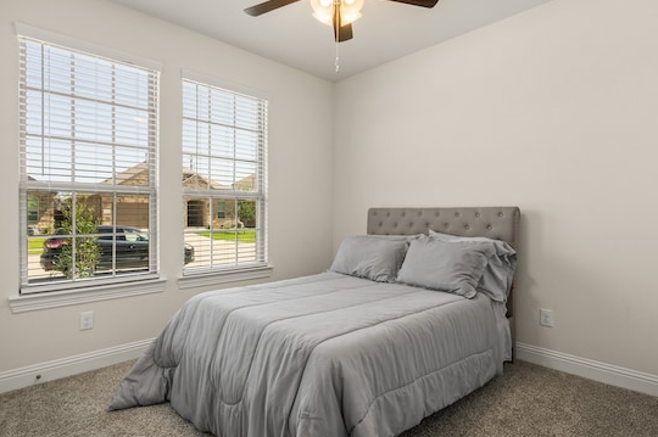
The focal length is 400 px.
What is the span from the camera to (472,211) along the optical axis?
11.0 ft

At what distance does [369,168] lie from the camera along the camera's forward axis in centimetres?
429

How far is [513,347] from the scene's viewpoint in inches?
122

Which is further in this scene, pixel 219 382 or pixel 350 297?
pixel 350 297

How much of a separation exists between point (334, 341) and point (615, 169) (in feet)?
7.59

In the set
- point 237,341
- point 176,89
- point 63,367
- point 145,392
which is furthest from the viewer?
point 176,89

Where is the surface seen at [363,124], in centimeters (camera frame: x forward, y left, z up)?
(435, -38, 103)

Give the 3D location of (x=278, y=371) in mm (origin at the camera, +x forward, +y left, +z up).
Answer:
(1695, 216, -654)

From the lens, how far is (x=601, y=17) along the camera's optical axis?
108 inches

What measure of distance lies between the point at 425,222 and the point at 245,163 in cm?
184

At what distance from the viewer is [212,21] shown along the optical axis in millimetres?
3278

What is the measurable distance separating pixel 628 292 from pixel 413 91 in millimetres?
2413

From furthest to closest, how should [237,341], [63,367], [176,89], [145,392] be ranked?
[176,89], [63,367], [145,392], [237,341]

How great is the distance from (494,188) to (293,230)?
204 centimetres

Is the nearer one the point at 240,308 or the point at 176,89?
the point at 240,308

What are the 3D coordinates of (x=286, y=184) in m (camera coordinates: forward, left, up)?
(4.20, 0.45, 0.36)

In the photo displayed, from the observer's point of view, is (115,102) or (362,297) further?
(115,102)

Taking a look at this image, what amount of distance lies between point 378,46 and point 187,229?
2.43 meters

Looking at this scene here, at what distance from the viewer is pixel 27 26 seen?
2.61 meters

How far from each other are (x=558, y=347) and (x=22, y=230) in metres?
3.88

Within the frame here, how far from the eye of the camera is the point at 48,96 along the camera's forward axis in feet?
9.00

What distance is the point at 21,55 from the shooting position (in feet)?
8.56

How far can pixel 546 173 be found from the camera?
3019 mm
